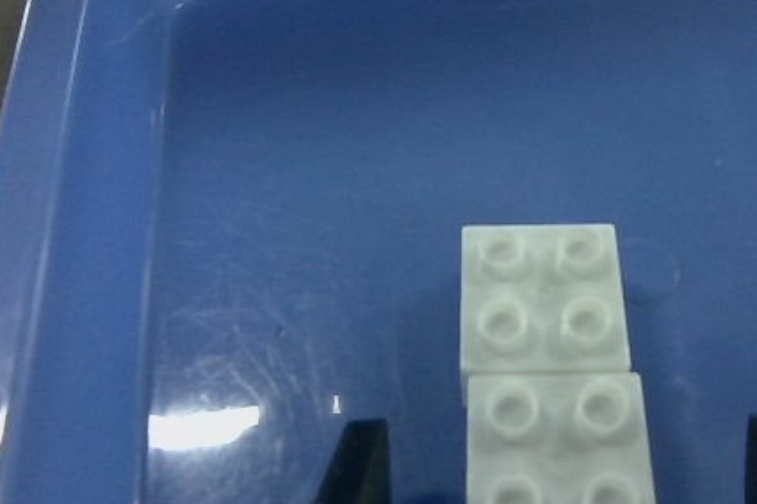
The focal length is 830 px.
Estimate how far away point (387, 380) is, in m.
0.173
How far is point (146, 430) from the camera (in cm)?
16.6
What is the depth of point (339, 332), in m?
0.179
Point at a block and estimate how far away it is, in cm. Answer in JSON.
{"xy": [558, 465], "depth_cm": 14.3}
